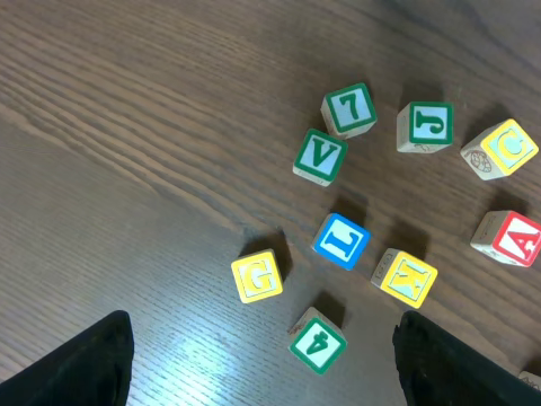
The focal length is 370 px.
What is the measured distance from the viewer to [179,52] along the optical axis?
29.8cm

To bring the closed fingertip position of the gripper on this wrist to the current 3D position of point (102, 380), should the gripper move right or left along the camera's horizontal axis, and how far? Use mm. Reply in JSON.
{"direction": "left", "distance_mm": 34}

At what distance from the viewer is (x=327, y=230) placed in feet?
0.837

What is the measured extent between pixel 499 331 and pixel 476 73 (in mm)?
198

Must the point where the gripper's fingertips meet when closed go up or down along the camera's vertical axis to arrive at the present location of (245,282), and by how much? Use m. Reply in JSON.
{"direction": "down", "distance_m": 0.021}

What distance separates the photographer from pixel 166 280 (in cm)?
28.7

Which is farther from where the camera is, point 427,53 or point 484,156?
point 427,53

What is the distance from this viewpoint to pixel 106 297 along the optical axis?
28.8 centimetres

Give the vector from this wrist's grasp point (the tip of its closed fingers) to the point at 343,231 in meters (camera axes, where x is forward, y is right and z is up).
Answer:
(0.159, 0.054, 0.014)

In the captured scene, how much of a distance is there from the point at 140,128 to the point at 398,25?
22.3 centimetres

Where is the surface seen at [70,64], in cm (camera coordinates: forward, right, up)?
(30.1, -16.8, 11.6)

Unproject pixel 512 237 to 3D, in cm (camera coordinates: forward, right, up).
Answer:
(25.1, 16.4, -2.3)

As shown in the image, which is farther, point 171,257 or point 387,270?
point 171,257

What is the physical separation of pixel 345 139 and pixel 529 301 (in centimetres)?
18.4

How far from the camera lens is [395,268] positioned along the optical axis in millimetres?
252

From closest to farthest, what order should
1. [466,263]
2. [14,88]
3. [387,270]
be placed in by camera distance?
[387,270] → [466,263] → [14,88]

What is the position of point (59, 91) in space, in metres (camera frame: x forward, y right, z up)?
(0.300, -0.177, 0.093)

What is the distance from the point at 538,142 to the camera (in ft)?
0.932

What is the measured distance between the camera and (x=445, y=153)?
0.286 meters

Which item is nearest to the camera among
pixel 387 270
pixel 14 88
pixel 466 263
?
pixel 387 270

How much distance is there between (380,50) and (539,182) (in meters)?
0.158

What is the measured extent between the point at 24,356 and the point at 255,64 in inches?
11.85

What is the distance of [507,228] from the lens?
25.1 centimetres

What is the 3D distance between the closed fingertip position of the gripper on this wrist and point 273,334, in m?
0.199

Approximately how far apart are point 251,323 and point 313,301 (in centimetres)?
5.1

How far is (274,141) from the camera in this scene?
0.955 feet

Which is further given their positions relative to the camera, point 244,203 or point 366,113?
point 244,203
